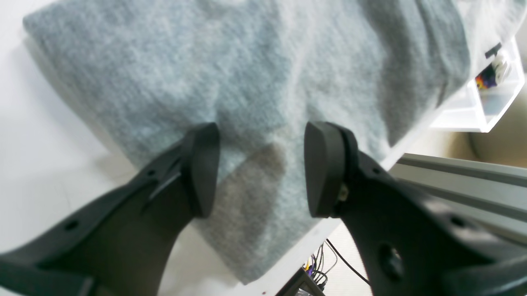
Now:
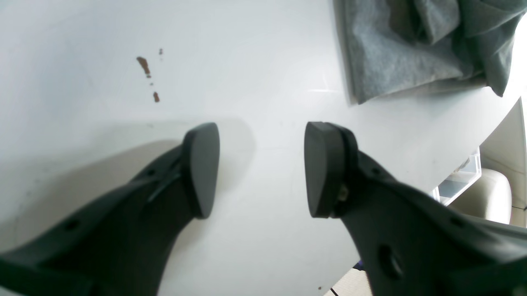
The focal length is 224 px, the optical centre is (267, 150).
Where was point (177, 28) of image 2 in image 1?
out of view
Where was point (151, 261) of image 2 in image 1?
on the gripper
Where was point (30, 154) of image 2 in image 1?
out of view
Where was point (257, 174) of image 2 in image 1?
hidden
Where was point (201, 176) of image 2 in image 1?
on the gripper
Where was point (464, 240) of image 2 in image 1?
on the gripper
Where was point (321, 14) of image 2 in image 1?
out of view
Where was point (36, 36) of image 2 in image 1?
out of view
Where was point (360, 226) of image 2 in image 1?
on the gripper
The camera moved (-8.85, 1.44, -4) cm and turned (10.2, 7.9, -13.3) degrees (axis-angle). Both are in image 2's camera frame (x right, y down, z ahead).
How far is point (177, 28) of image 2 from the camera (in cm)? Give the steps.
In image 1: out of view, so can't triangulate
Estimated depth ~ 12.5 cm
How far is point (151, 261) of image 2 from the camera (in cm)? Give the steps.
In image 1: it moves with the camera, so can't triangulate
Estimated depth ~ 7.2 cm
